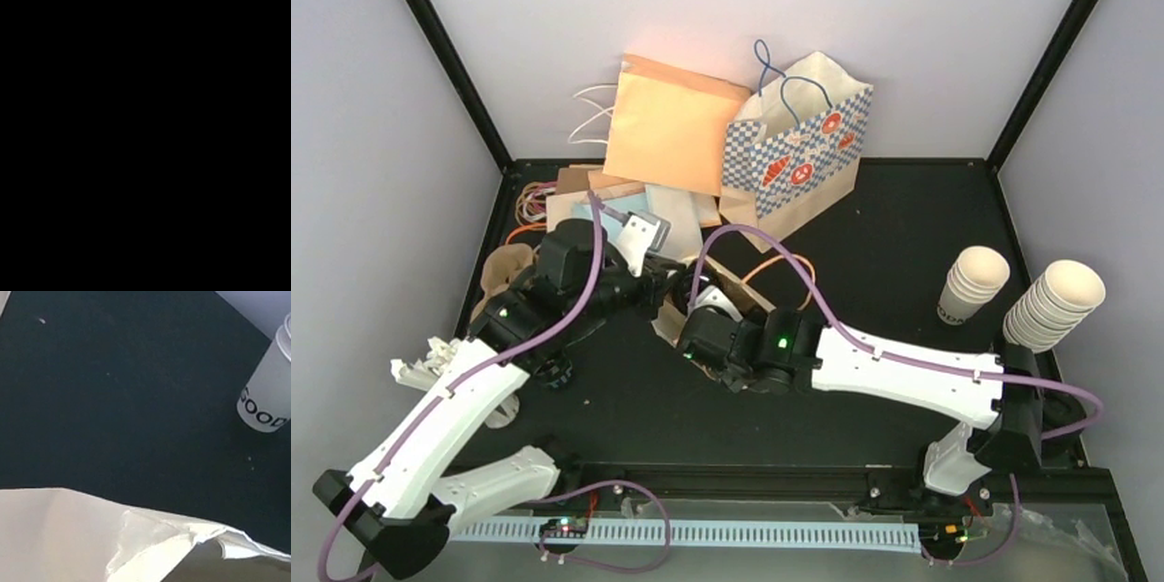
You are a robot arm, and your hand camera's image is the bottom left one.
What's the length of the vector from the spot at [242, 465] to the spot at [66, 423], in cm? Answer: About 21.1 cm.
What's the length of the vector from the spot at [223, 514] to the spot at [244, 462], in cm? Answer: About 8.5 cm.
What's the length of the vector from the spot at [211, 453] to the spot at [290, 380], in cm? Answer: About 11.6 cm.
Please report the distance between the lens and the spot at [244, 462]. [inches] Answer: The spot at [244, 462] sits about 23.4 in away.
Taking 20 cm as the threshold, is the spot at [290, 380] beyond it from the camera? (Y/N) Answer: Y
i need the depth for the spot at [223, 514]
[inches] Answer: Its depth is about 21.0 in.
